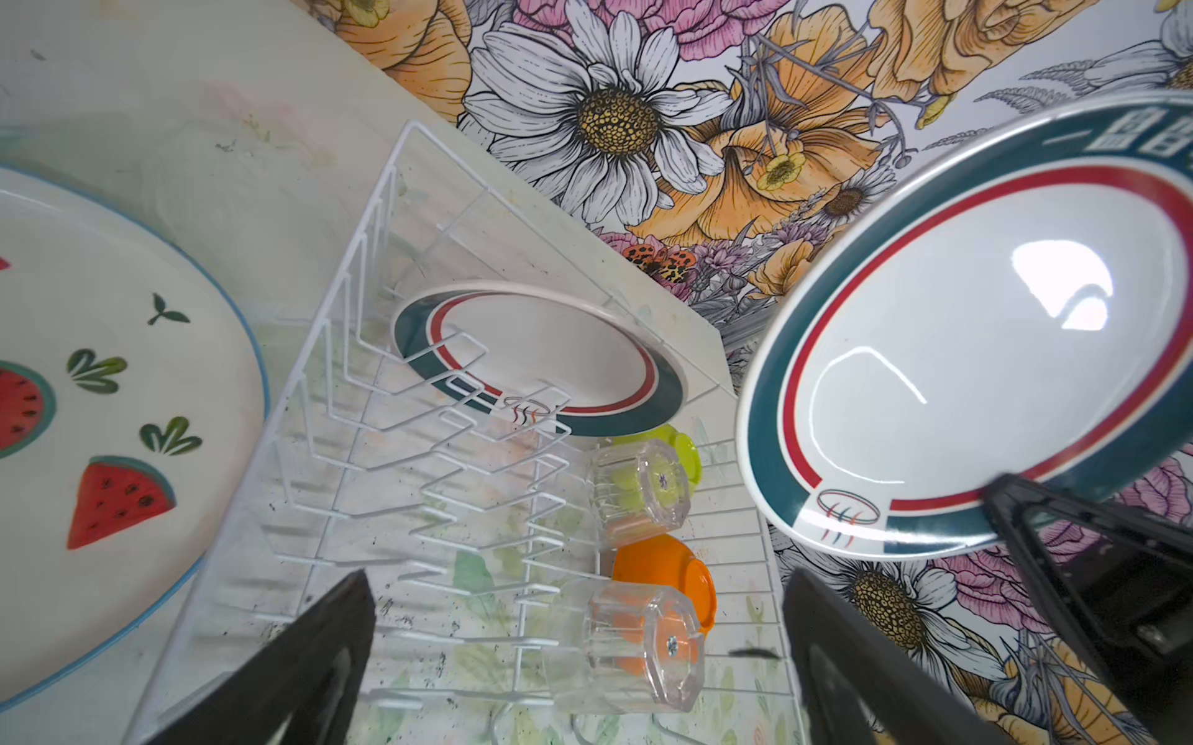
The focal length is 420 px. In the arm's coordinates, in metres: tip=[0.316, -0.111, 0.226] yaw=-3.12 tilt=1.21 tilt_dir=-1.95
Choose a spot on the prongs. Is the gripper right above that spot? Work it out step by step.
Prongs: at (454, 436)
Spot straight below the gripper: (276, 633)
Error right in the image ≈ 0.080 m
Error up in the image ≈ 0.126 m
Image right, in the arm's axes = (cos(yaw), sin(yaw)) = (cos(-3.12), sin(-3.12)) = (-1.000, -0.022)
Image up, in the arm's axes = (-sin(yaw), cos(yaw)) = (0.022, -1.000)
Move = error right × image right + error up × image up = 0.080 × (-1.000, -0.022) + 0.126 × (0.022, -1.000) = (-0.077, -0.128) m
Target = tip + move = (0.316, -0.111) + (-0.077, -0.128) = (0.239, -0.239) m
Length of the move = √((-0.077)² + (-0.128)²) = 0.149 m
Lined up (within 0.02 m)? 0.149 ≥ 0.02, so no
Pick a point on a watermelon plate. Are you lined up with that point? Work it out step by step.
Watermelon plate: at (97, 386)
Spot straight below the gripper: (276, 633)
Error right in the image ≈ -0.108 m
Error up in the image ≈ 0.088 m
Image right, in the arm's axes = (cos(yaw), sin(yaw)) = (cos(-3.12), sin(-3.12)) = (-1.000, -0.022)
Image up, in the arm's axes = (-sin(yaw), cos(yaw)) = (0.022, -1.000)
Move = error right × image right + error up × image up = -0.108 × (-1.000, -0.022) + 0.088 × (0.022, -1.000) = (0.110, -0.086) m
Target = tip + move = (0.316, -0.111) + (0.110, -0.086) = (0.426, -0.197) m
Length of the move = √(0.110² + (-0.086)²) = 0.140 m
Lined up (within 0.02 m)? 0.140 ≥ 0.02, so no
